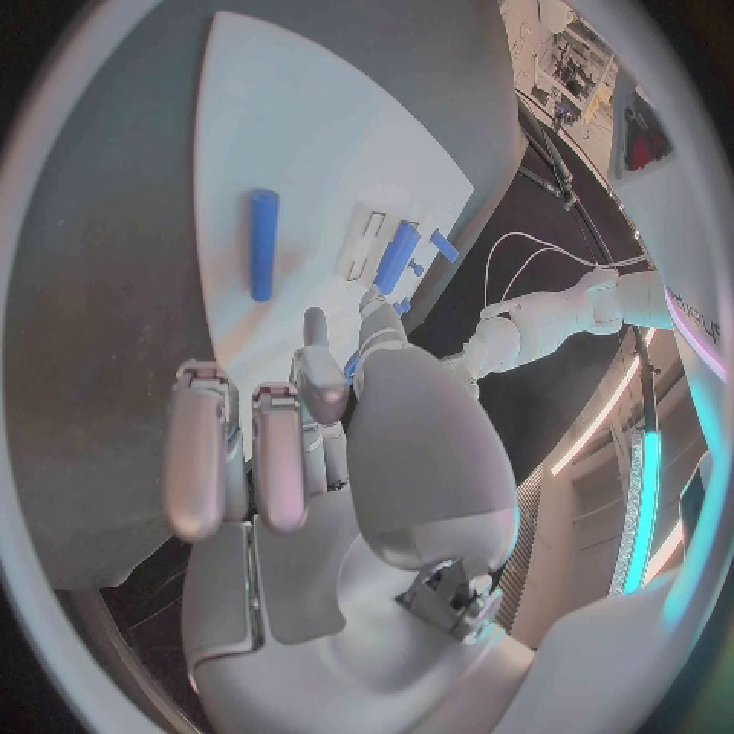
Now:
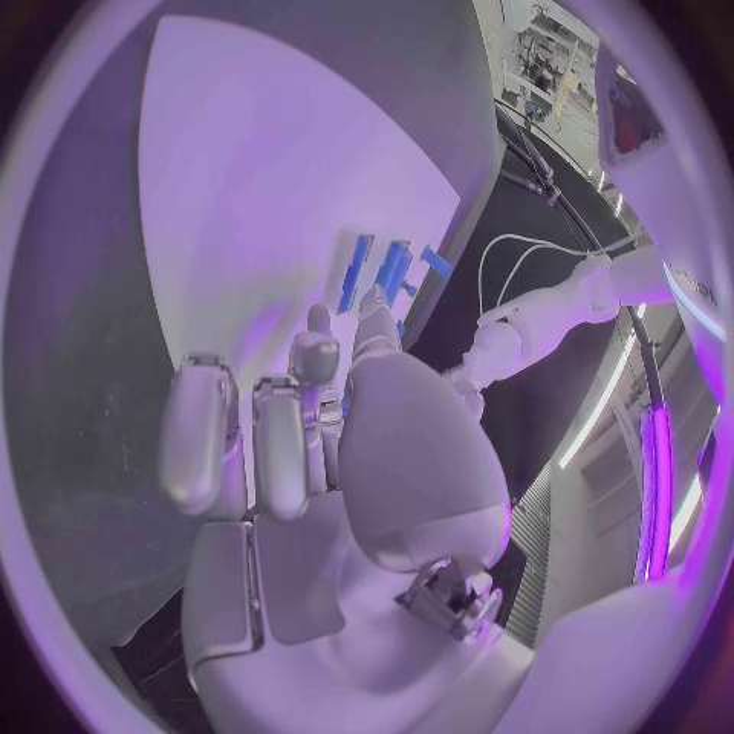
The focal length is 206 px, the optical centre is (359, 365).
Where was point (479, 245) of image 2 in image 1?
[490, 238]
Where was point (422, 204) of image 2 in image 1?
[434, 190]
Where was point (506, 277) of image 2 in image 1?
[513, 274]
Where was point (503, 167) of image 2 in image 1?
[523, 164]
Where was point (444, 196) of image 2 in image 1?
[457, 185]
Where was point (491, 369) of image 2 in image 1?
[489, 361]
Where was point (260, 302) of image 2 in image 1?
[280, 259]
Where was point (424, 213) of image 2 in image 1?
[435, 199]
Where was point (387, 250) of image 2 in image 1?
[397, 228]
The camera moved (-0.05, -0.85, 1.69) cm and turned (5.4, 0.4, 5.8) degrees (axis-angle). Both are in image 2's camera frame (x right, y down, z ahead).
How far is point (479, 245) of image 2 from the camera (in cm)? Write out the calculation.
Same point in image 1: (490, 238)
Lens distortion: too large to triangulate
Depth ≈ 59.3 cm
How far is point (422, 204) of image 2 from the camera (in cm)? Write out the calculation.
Same point in image 1: (434, 190)
Lens distortion: too large to triangulate
Depth ≈ 19.0 cm
